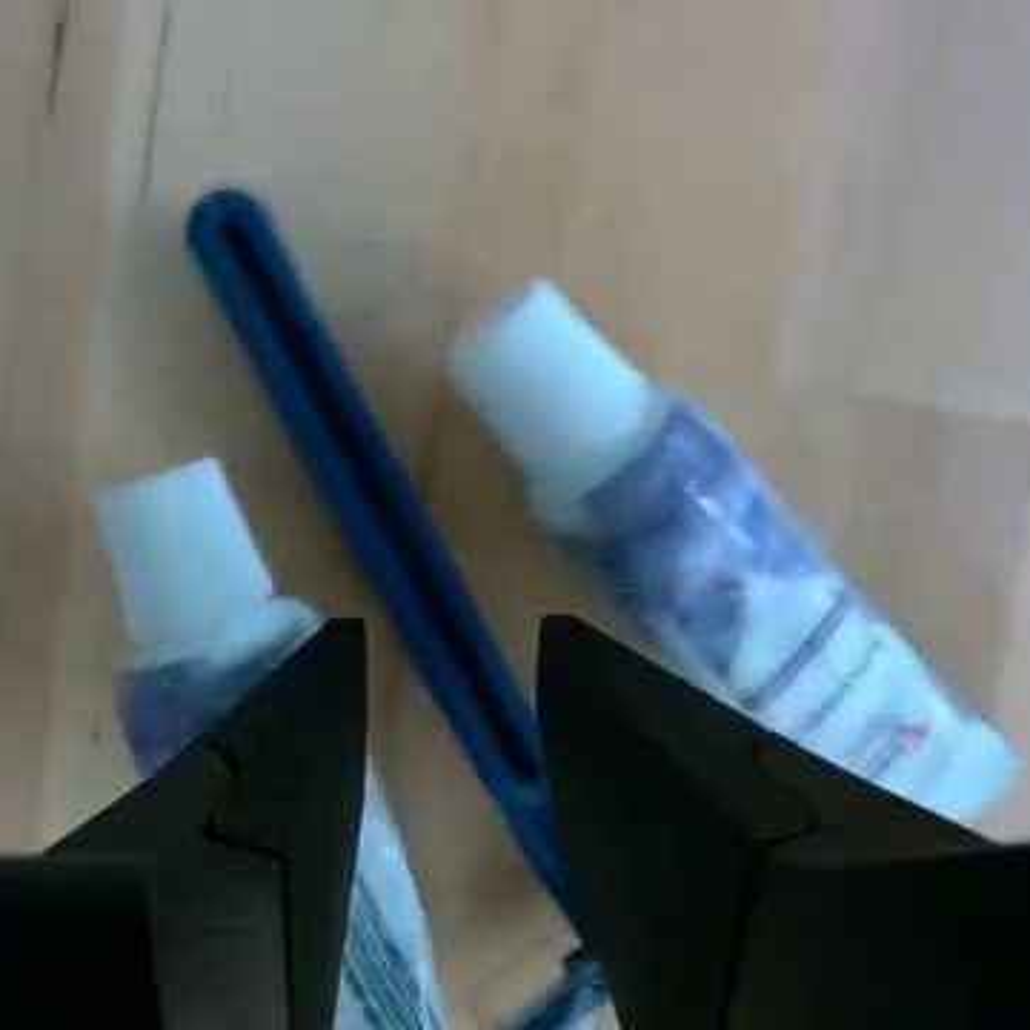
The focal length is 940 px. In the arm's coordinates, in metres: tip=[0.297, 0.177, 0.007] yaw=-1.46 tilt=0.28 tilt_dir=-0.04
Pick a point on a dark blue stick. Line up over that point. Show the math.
Dark blue stick: at (361, 502)
Where the gripper would land: (462, 655)
Gap right in the picture ~ -0.013 m
Gap up in the picture ~ 0.020 m
Picture right, in the arm's axes = (cos(yaw), sin(yaw)) = (cos(-1.46), sin(-1.46)) = (0.111, -0.994)
Picture up, in the arm's axes = (-sin(yaw), cos(yaw)) = (0.994, 0.111)
Move = gap right * picture right + gap up * picture up = -0.013 * (0.111, -0.994) + 0.020 * (0.994, 0.111) = (0.018, 0.015) m
Target = tip + move = (0.297, 0.177) + (0.018, 0.015) = (0.315, 0.192) m
Distance to move = sqrt(0.018**2 + 0.015**2) = 0.023 m
Lined up before moving (within 0.02 m)? 0.023 >= 0.02, so no
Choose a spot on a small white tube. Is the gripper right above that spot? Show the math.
Small white tube: at (221, 636)
Where the gripper would land: (462, 655)
Gap right in the picture ~ -0.030 m
Gap up in the picture ~ 0.004 m
Picture right, in the arm's axes = (cos(yaw), sin(yaw)) = (cos(-1.46), sin(-1.46)) = (0.111, -0.994)
Picture up, in the arm's axes = (-sin(yaw), cos(yaw)) = (0.994, 0.111)
Move = gap right * picture right + gap up * picture up = -0.030 * (0.111, -0.994) + 0.004 * (0.994, 0.111) = (0.001, 0.030) m
Target = tip + move = (0.297, 0.177) + (0.001, 0.030) = (0.298, 0.207) m
Distance to move = sqrt(0.001**2 + 0.030**2) = 0.030 m
Lined up (within 0.02 m)? 0.030 >= 0.02, so no
